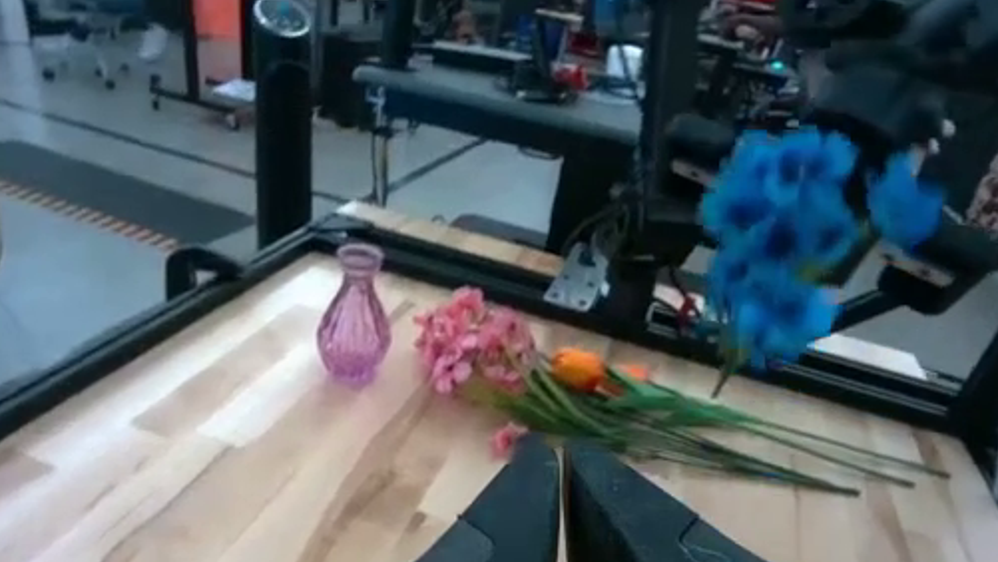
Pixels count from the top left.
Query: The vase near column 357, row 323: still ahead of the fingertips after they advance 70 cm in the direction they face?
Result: no
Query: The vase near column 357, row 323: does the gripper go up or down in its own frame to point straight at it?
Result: down
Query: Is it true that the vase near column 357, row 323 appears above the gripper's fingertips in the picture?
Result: yes
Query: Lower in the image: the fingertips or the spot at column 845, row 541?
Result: the spot at column 845, row 541
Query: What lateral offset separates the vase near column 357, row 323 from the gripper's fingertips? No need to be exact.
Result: left 13 cm
